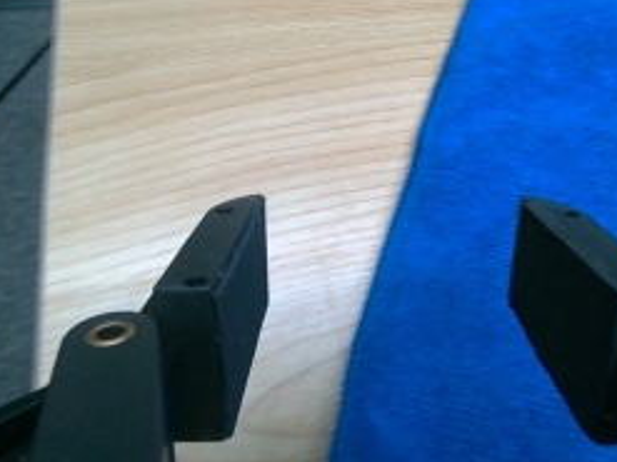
Q: Point (186,400) — depth, in cm? Leave out the unit.
A: 8.0
Q: Which is further off, point (435,395) or point (495,258)?
A: point (495,258)
Q: Depth-wise, how much farther is point (483,243) than point (123,445), in cm? Leave out the unit.
A: 11.7
Q: Find the depth of point (153,46). In cm, please. Leave out the unit.
A: 21.5
Q: How far back from the lens is point (410,353), in cm? Leave out the unit.
A: 15.2
